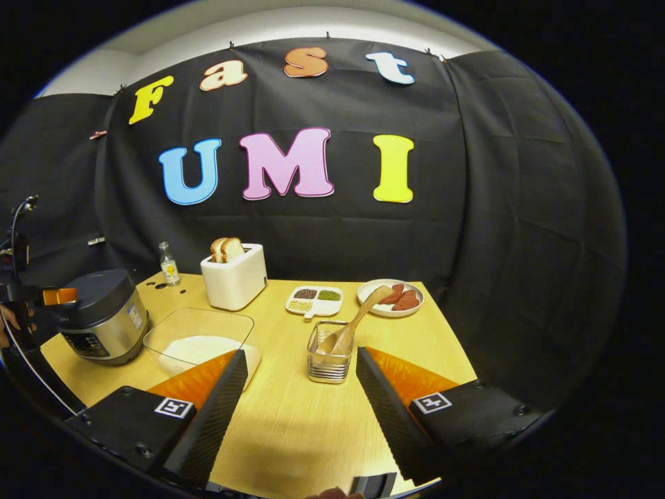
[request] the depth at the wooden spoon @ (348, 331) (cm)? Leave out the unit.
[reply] 37.4
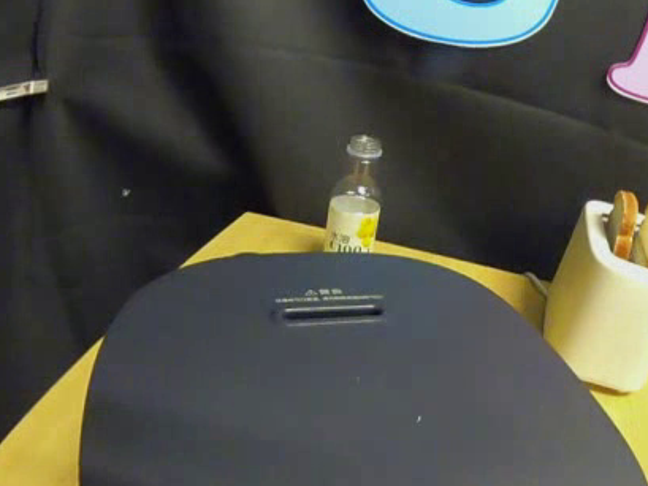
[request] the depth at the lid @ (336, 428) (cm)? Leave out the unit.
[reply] 17.4
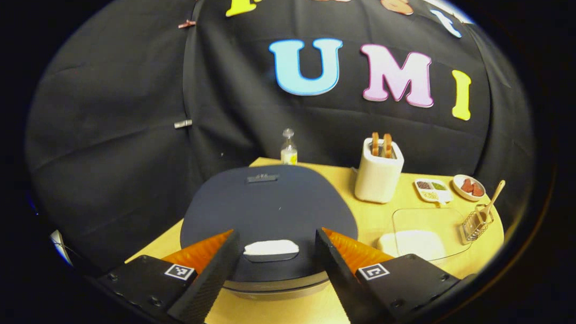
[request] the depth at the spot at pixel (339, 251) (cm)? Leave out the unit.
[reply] 10.2
